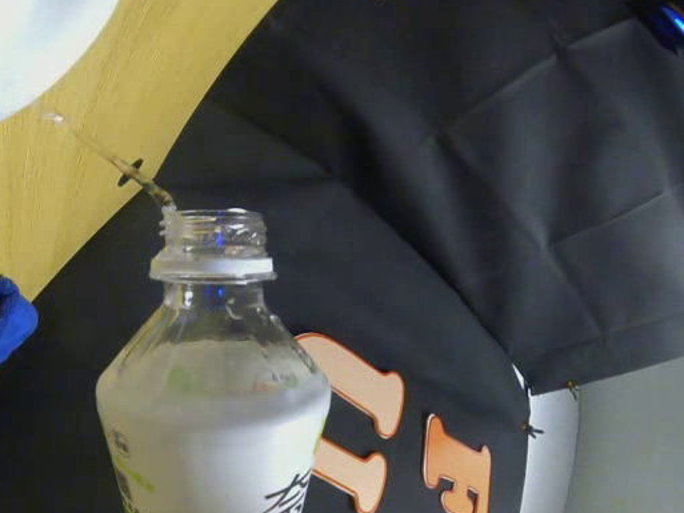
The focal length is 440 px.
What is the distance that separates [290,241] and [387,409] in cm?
39.7

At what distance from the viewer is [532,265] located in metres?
1.03

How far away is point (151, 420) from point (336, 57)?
3.120 feet

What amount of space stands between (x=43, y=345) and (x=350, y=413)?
0.51 m

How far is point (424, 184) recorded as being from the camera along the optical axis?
0.90 meters

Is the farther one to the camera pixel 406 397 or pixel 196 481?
pixel 406 397

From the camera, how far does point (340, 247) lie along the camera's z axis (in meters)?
0.82

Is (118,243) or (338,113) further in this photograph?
(338,113)

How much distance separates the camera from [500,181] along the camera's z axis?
966mm

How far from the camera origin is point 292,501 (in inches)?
3.47

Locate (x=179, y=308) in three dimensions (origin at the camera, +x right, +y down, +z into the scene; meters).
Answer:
(-0.037, 0.013, 0.092)

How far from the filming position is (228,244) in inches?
3.71

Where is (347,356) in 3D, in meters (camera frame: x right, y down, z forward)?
(0.013, 0.201, 0.752)

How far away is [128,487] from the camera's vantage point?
76 mm

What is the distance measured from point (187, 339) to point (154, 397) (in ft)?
0.06

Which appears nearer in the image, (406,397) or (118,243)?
(118,243)

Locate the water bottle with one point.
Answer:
[212,456]

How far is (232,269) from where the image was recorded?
9.1 cm
